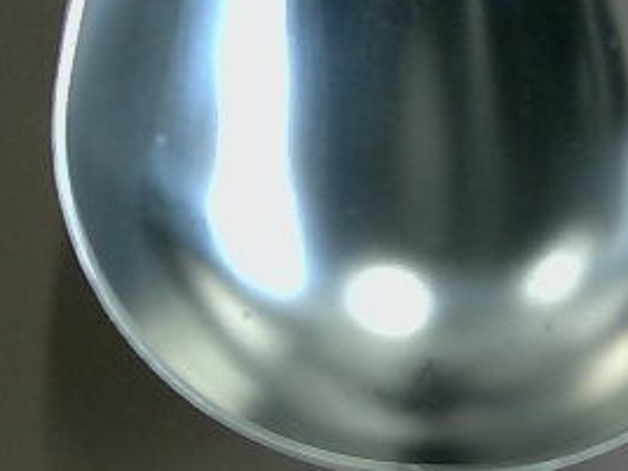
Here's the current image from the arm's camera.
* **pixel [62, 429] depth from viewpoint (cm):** 18.0
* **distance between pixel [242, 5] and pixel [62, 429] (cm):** 7.7
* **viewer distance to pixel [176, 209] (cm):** 14.0
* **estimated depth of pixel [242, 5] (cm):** 15.0
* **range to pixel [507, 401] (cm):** 13.0
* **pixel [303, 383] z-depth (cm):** 13.2
